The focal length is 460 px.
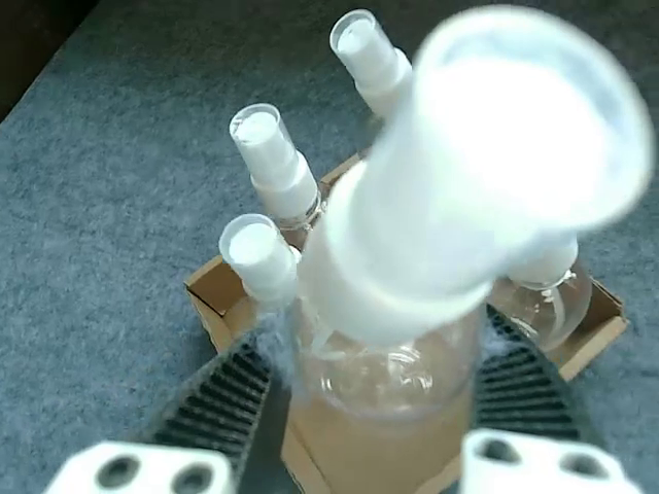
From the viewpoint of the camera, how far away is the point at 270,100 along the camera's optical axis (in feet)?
1.175

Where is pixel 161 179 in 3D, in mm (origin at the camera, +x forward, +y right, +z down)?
(343, -123, -49)

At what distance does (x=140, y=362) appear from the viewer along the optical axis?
27.9cm

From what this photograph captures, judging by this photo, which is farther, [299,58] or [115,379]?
[299,58]

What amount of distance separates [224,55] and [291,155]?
0.904 ft

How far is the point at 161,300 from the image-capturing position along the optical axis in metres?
0.296

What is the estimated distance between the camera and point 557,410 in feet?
0.282

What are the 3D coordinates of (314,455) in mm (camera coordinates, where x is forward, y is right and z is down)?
(233, -7, 104)

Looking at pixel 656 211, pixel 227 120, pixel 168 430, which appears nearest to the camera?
pixel 168 430

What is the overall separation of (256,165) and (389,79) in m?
0.060

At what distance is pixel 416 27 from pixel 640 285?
24.2 centimetres

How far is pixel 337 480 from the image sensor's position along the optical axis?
0.225m

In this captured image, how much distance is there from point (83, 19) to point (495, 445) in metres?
0.551

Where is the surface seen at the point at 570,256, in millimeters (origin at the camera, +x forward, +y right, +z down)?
(136, 70, 3)

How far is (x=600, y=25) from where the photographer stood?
32.3cm

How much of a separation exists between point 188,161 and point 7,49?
256mm

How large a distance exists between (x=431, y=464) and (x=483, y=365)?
14.3 centimetres

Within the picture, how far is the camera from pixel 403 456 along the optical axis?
0.224 m

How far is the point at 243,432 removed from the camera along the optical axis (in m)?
0.088

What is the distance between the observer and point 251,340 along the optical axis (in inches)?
4.31

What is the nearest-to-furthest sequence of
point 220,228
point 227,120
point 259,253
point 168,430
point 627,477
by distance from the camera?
point 168,430 < point 259,253 < point 627,477 < point 220,228 < point 227,120

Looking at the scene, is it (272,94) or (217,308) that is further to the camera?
(272,94)

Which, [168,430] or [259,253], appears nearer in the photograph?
[168,430]
